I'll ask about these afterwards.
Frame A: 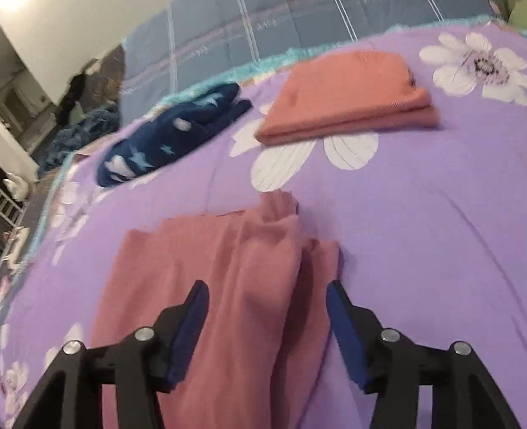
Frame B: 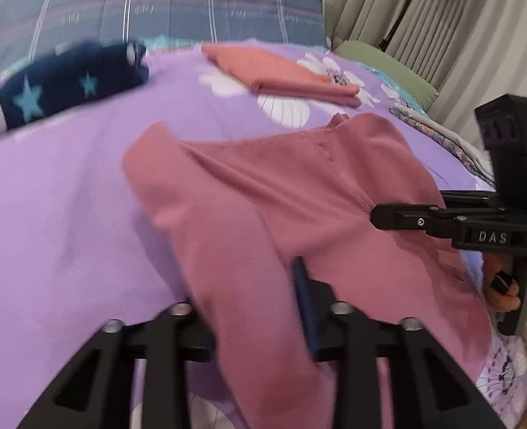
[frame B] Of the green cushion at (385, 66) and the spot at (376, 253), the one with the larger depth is the green cushion at (385, 66).
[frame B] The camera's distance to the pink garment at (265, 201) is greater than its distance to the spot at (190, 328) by 72 mm.
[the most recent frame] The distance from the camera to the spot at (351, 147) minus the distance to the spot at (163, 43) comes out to -342 mm.
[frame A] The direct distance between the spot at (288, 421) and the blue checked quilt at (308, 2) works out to 948 mm.
